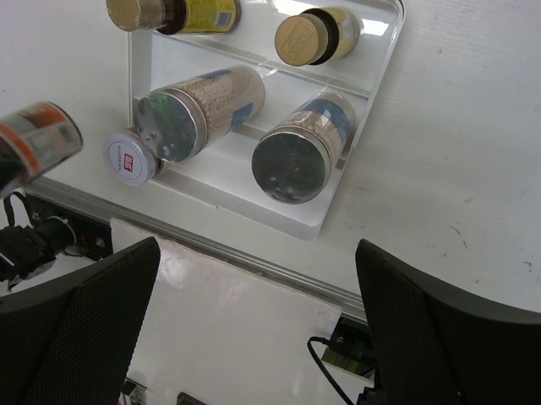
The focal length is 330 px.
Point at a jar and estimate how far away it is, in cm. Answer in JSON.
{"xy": [184, 116], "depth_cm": 24.6}
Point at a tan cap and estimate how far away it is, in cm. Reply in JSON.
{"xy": [301, 40], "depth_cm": 19.5}
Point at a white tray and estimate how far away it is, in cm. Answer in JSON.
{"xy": [216, 177], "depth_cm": 44.8}
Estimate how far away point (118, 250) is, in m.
0.592
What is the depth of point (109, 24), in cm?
40.4
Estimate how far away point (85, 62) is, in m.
0.441
